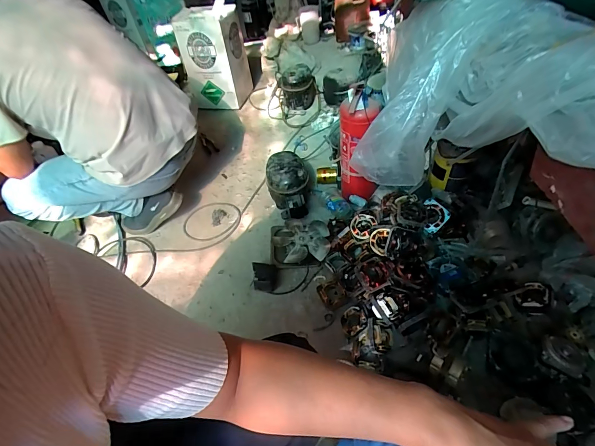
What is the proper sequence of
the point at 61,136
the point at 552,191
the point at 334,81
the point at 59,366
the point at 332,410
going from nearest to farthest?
the point at 59,366 < the point at 332,410 < the point at 552,191 < the point at 61,136 < the point at 334,81

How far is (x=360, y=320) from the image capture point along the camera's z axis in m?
0.87

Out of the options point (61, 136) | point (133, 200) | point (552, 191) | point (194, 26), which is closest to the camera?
point (552, 191)

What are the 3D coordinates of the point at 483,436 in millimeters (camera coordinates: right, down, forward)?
(149, 171, 267)

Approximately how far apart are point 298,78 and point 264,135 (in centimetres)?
30.2

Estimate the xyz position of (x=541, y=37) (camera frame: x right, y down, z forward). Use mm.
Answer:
(303, -230, 412)

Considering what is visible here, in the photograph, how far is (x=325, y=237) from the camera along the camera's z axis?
1042 mm

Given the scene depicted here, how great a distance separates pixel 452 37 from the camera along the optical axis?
0.52m

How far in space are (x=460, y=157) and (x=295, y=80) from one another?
0.84 metres

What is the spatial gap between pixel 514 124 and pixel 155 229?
1125 millimetres

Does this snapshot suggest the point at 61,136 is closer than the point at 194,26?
Yes

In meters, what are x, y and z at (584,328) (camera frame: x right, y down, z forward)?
(0.696, 0.255, 0.805)

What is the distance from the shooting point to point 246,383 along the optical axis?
32.1 cm

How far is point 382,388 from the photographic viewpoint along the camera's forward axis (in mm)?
301

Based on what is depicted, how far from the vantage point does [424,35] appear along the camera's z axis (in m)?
0.61

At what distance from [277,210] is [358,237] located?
35.5 cm

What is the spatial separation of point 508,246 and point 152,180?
109.2 cm

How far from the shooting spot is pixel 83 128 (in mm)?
924

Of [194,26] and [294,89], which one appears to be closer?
[194,26]

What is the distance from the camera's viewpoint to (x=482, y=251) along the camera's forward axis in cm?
103.0

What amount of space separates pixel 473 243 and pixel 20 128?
135.3 cm

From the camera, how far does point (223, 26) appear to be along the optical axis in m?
1.37

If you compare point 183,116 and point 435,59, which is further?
point 183,116
